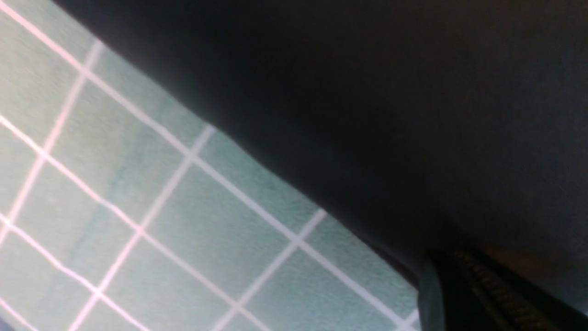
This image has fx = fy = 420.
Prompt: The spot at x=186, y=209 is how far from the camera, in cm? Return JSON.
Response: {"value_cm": 15.0}

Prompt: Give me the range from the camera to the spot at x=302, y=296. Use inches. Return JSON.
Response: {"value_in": 5.9}

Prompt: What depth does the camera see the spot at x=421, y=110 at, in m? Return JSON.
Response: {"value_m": 0.120}

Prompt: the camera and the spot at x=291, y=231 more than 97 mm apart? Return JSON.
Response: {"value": true}

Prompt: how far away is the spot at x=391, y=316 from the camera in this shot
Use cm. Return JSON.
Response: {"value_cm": 14.4}

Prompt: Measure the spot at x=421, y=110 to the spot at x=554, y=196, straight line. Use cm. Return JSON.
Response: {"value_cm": 4.4}

